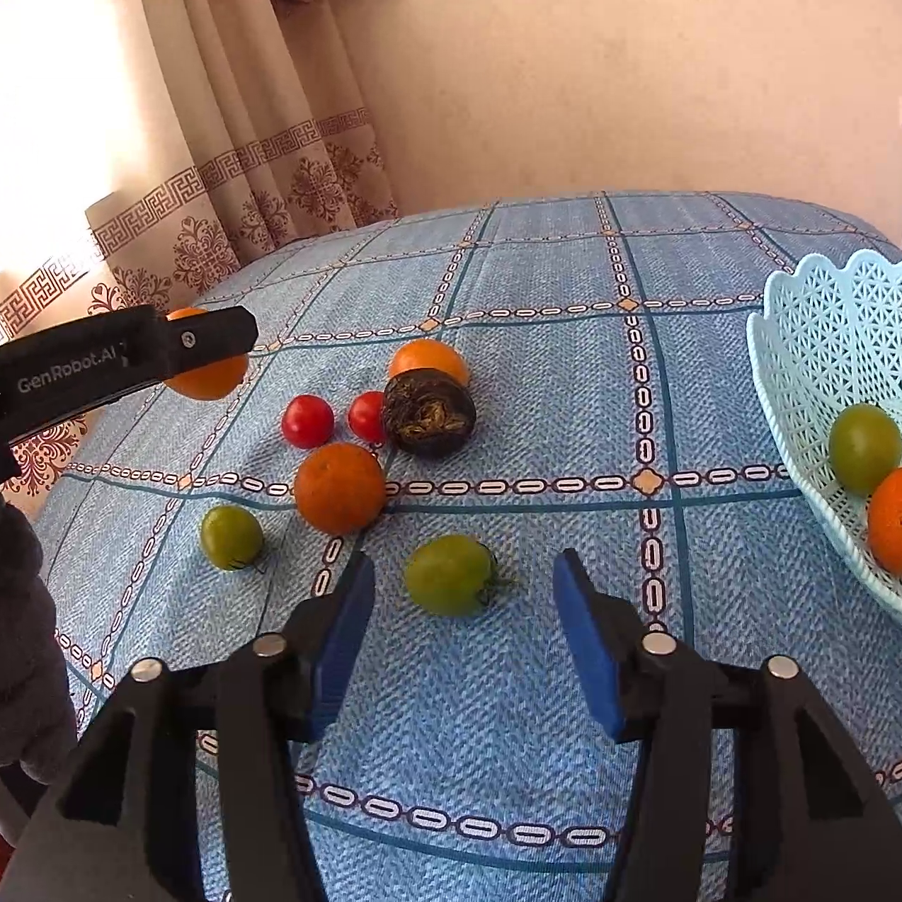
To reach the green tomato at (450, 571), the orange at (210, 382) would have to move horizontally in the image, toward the right.
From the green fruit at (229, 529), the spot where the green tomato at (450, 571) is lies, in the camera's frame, 0.098 m right, 0.003 m down and 0.034 m back.
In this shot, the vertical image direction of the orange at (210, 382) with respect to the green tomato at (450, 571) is up.
